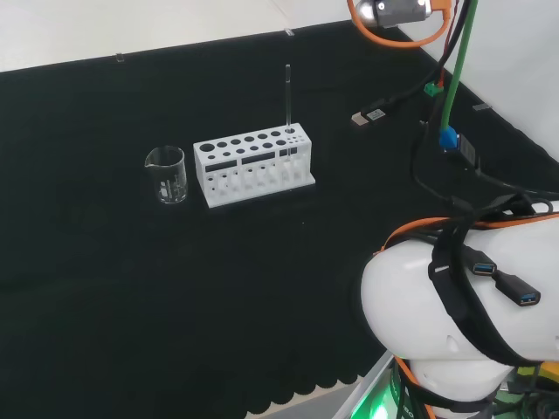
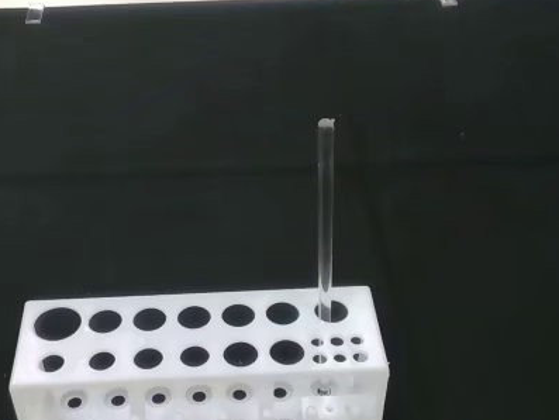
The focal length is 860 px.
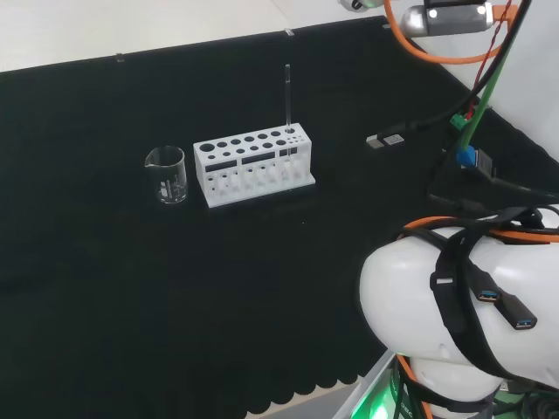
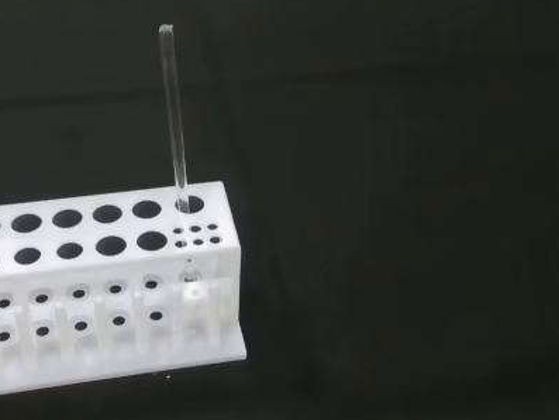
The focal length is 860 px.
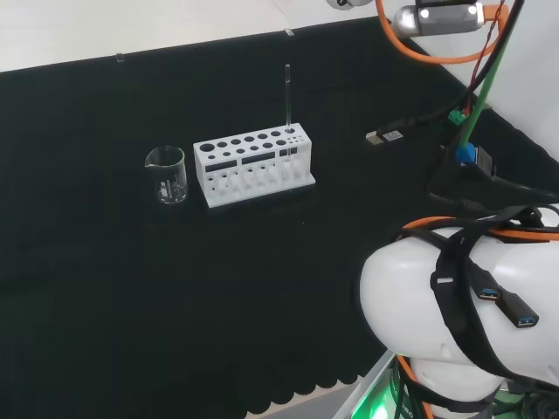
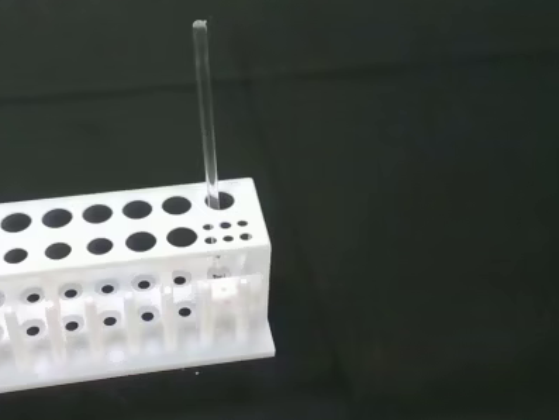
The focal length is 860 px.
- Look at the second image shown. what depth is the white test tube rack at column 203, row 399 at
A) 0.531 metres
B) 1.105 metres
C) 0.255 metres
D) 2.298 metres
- A
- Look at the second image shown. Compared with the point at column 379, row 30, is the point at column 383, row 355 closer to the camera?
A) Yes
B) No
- A
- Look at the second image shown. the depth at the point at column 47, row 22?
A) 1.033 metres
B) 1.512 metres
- A
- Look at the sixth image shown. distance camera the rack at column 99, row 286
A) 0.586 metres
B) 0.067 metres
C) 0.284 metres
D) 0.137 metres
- A
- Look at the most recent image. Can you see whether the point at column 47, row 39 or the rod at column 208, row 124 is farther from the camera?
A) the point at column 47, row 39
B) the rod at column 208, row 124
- A
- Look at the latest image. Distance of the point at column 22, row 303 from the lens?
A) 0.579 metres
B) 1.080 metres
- A
